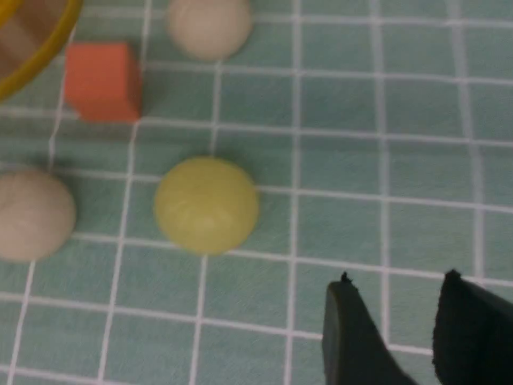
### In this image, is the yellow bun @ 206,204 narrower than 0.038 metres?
No.

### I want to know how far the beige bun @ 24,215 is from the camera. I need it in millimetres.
254 millimetres.

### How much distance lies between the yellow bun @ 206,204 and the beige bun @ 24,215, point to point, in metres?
0.096 metres.

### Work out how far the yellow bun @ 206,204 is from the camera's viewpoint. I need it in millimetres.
242 millimetres.

